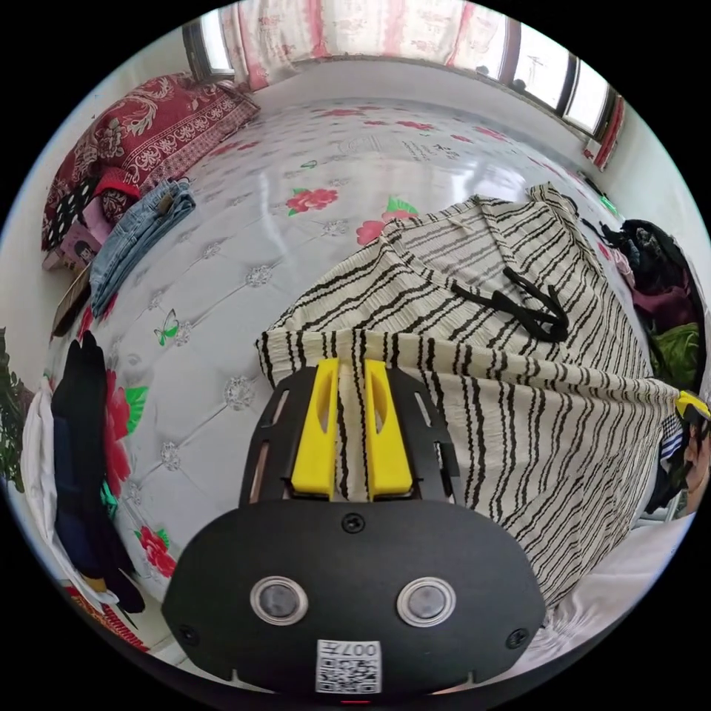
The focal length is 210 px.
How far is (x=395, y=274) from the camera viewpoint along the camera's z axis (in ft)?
0.612

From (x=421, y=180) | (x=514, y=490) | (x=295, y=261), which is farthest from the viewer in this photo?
(x=421, y=180)

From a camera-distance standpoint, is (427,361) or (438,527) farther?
(427,361)

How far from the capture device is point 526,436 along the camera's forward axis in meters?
0.132

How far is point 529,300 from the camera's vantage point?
189 millimetres

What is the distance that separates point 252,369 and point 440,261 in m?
0.228

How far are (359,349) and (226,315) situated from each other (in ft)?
0.499

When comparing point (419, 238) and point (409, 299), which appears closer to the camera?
point (409, 299)

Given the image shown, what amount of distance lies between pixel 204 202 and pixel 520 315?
0.585m

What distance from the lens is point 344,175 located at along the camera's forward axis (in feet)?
0.933

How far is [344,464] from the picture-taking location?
0.142m

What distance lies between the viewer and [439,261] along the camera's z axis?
21.0 cm

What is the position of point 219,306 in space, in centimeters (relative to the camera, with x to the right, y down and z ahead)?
(-15.7, -6.1, 20.2)

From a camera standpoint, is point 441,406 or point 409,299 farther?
point 409,299

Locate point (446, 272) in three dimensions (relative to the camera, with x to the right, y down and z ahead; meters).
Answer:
(0.098, -0.097, 0.208)

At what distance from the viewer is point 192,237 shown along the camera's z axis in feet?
0.823

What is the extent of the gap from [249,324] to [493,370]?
9.03 inches

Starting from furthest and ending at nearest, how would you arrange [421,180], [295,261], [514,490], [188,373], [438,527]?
[421,180] > [295,261] > [188,373] > [514,490] > [438,527]

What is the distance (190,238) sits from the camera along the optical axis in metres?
0.250

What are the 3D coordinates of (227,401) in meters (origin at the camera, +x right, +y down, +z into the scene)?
(-0.121, 0.038, 0.170)

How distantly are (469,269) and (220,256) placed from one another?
1.051ft

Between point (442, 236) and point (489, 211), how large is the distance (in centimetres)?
11.9

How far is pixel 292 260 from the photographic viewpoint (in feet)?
0.714
